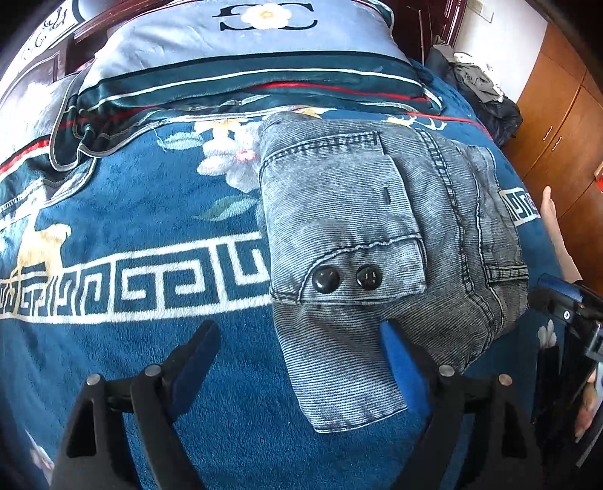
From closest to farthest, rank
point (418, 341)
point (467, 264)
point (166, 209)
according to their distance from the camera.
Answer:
point (418, 341) → point (467, 264) → point (166, 209)

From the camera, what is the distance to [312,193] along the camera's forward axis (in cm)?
13.6

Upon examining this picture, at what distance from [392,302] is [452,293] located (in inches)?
1.74

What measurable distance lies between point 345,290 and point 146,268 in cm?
15.0

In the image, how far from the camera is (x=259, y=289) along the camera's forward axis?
0.161 m

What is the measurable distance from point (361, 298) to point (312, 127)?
0.125 metres

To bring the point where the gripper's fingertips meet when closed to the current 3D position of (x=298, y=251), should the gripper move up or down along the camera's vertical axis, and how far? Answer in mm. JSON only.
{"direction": "up", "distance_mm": 39}

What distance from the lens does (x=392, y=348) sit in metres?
0.092

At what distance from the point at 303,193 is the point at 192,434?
0.170 m

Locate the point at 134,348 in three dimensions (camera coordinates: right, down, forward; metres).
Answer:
(-0.115, 0.063, 0.124)

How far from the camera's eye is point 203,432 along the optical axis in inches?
4.17

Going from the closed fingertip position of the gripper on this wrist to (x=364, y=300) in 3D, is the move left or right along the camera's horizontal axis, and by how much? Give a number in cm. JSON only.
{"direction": "right", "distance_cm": 3.5}

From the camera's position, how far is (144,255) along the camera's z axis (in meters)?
0.161

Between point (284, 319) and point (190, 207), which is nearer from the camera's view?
point (284, 319)

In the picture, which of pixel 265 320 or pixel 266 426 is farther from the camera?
pixel 265 320

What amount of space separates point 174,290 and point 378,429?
0.172 metres

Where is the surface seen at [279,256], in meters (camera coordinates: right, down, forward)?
(-0.010, -0.002, 0.131)

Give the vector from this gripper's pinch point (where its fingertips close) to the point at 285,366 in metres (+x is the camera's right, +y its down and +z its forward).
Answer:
(-0.007, 0.033, 0.004)

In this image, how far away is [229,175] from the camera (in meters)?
0.209

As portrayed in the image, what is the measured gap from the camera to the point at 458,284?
11.9 centimetres

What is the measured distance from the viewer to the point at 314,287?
11.6 centimetres

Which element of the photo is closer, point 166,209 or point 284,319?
point 284,319

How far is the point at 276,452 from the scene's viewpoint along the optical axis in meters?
0.104

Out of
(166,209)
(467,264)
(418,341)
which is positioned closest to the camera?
(418,341)

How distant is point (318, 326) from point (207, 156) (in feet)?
0.703

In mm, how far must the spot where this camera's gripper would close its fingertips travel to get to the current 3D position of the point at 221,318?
54

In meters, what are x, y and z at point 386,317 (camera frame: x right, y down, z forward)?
(0.047, 0.031, 0.112)
